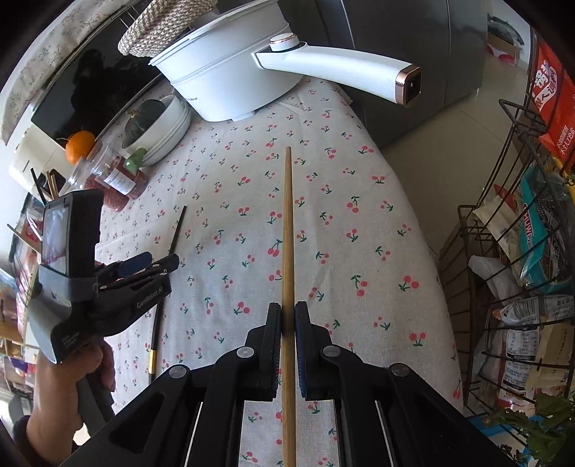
I'm trying to figure out if the spot at (142, 131) or the spot at (298, 172) is closer to the camera. Which?
Answer: The spot at (298, 172)
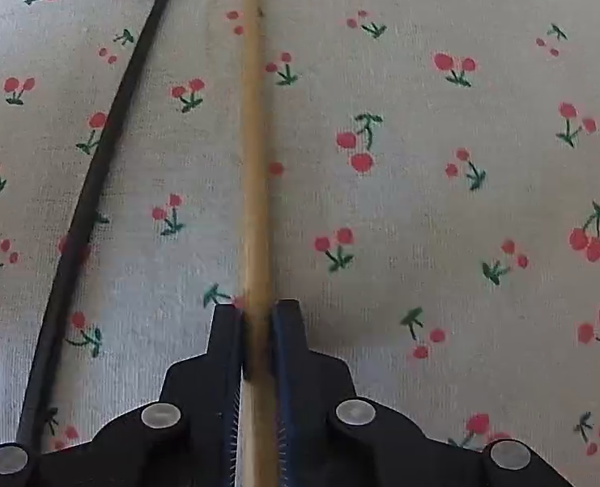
I'm trying to figure out if the spot at (259, 280) or the spot at (293, 481) is closer to the camera. Which?
Answer: The spot at (293, 481)
